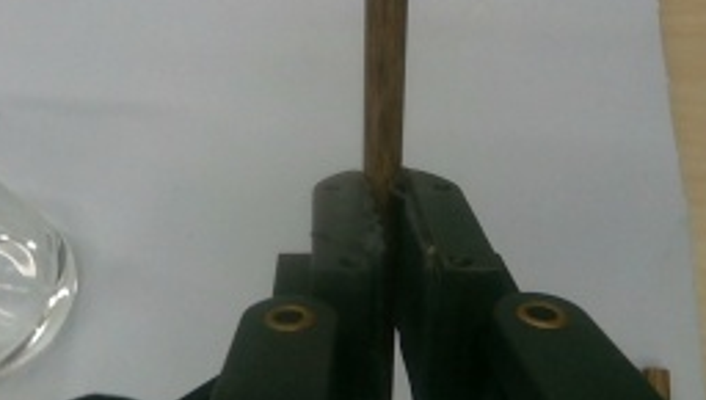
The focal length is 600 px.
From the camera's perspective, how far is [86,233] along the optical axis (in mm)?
236

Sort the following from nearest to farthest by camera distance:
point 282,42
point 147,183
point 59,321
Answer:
point 59,321, point 147,183, point 282,42

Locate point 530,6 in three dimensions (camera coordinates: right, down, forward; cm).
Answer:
(7.8, -8.5, 26.3)

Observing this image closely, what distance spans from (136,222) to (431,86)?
13.3cm

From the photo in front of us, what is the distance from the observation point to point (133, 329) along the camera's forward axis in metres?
0.22

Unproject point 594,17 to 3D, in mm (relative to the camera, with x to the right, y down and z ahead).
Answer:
(104, -79, 259)

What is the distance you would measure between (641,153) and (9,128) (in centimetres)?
26.5

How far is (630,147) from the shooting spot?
236 millimetres

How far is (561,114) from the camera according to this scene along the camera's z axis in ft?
0.80

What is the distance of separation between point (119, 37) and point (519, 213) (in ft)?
0.64

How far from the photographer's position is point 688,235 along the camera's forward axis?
0.730ft

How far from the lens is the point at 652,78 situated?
24.7 cm

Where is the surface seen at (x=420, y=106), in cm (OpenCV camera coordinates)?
(2.8, -3.9, 24.9)

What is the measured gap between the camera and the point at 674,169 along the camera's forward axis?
23.3 cm

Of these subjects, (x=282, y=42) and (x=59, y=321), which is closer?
(x=59, y=321)

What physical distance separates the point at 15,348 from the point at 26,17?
16.4 centimetres

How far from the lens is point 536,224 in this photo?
0.744ft

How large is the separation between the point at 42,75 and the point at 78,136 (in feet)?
0.13

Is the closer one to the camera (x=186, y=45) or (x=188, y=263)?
(x=188, y=263)

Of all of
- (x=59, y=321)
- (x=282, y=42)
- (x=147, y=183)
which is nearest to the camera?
(x=59, y=321)

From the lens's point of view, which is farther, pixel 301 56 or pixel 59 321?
pixel 301 56

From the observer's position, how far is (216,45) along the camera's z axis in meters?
0.27

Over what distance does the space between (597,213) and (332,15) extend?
14.0cm
